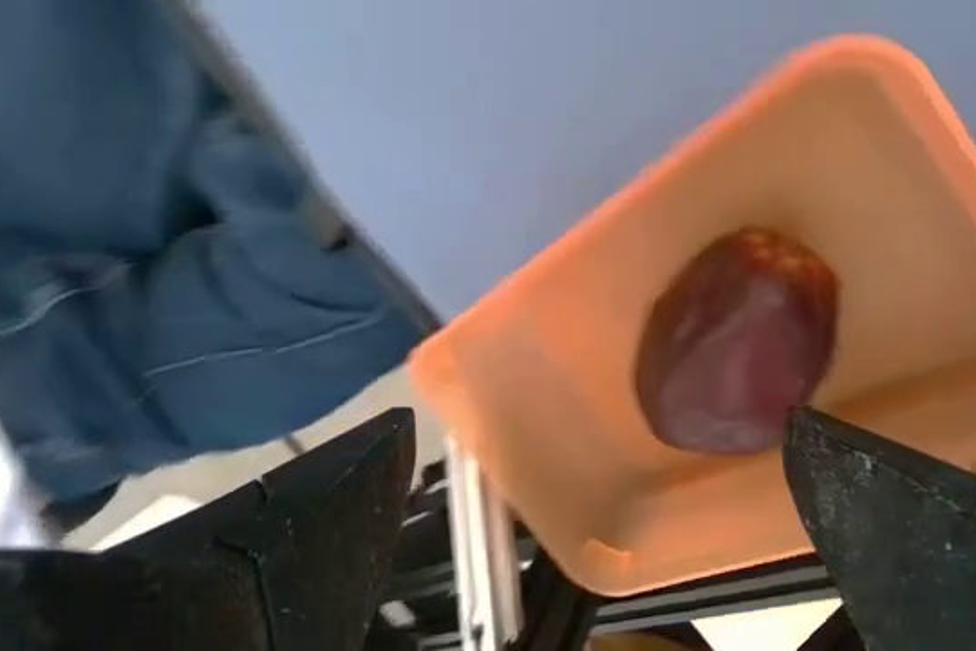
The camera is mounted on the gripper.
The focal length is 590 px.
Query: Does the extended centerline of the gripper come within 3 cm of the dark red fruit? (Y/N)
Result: N
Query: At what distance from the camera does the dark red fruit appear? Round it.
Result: Approximately 18 cm
